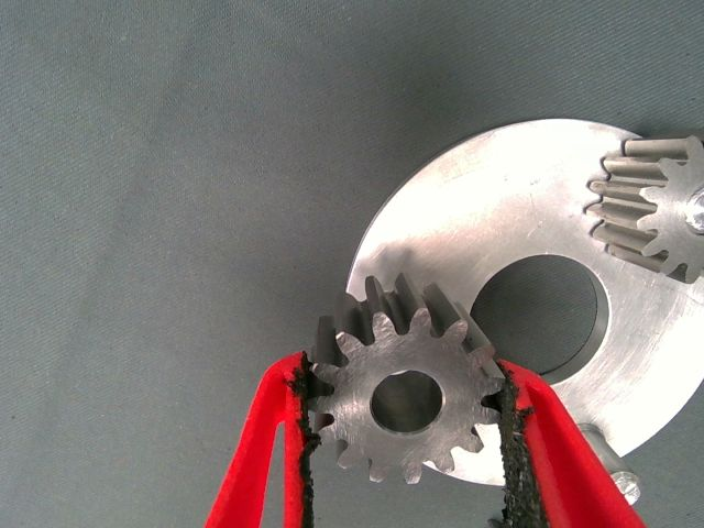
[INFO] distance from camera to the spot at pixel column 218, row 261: 14.5cm
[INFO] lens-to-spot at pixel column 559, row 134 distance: 13.4cm
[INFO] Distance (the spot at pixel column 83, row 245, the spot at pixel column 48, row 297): 2.3cm
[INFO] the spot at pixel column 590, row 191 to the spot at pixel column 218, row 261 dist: 12.5cm
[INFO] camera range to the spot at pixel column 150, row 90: 13.2cm
